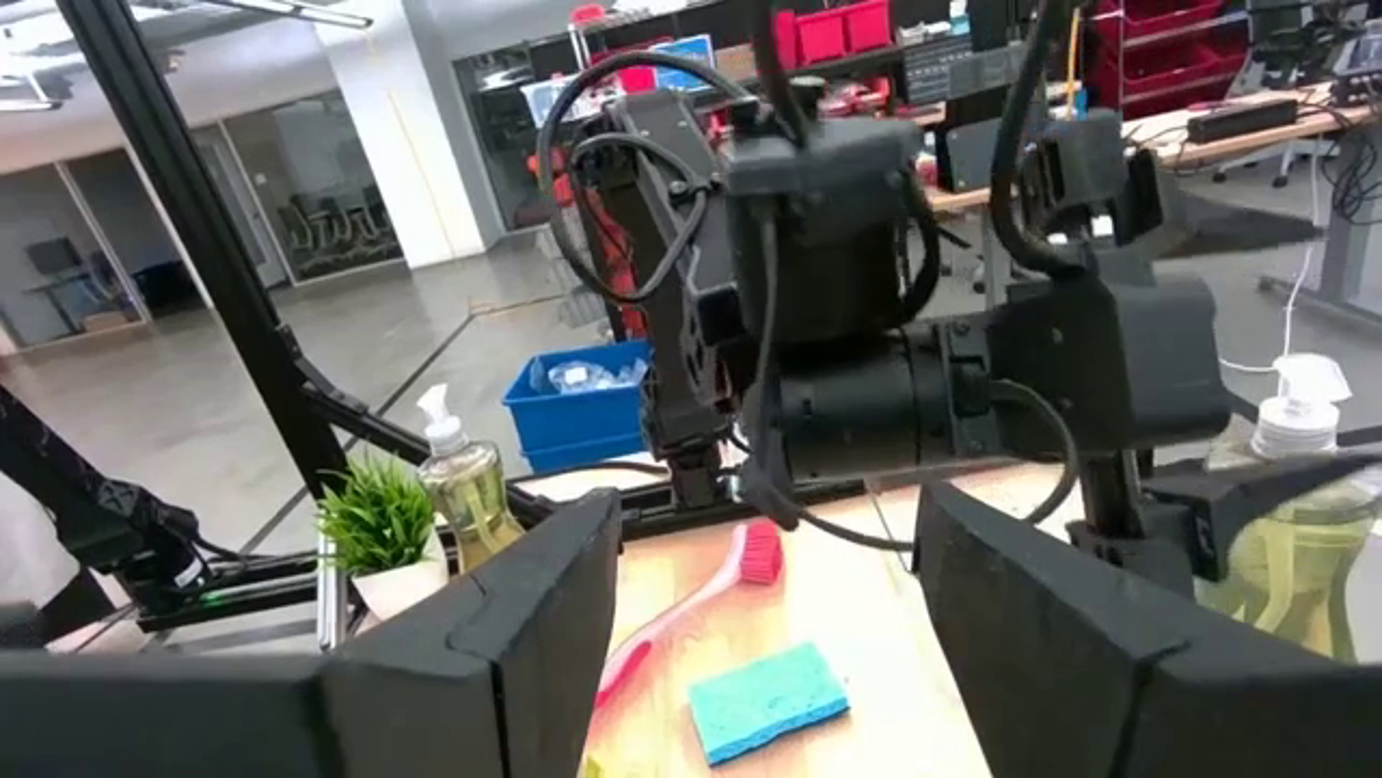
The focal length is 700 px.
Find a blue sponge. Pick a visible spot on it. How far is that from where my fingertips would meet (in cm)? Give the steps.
Where the fingertips would meet: pixel (761, 511), depth ≈ 10.9 cm
Blue sponge: pixel (780, 694), depth ≈ 48.8 cm
Forward = object depth − fingertip depth = 48.8 − 10.9 = 37.9 cm
Right of the fingertips ≈ 5.1 cm
Down from the fingertips ≈ 19.4 cm
Straight-line distance = √(forward² + right² + down²) = √(37.9² + 5.1² + 19.4²) = 42.9 cm
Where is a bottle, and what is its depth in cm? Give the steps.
Position in the image: (463, 472)
Edge pixels: (427, 489), (500, 456)
Size in the image = √((500 − 427)² + (489 − 456)²) = 80 px
Physical size ≈ 5.9 cm
Distance = focal length × physical size ÷ size in the image = 700 × 5.9 ÷ 80 = 51.6 cm
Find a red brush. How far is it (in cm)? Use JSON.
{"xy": [750, 565], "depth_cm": 61.9}
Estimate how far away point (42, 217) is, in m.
4.974
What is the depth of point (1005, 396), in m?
0.227
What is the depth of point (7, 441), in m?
0.640
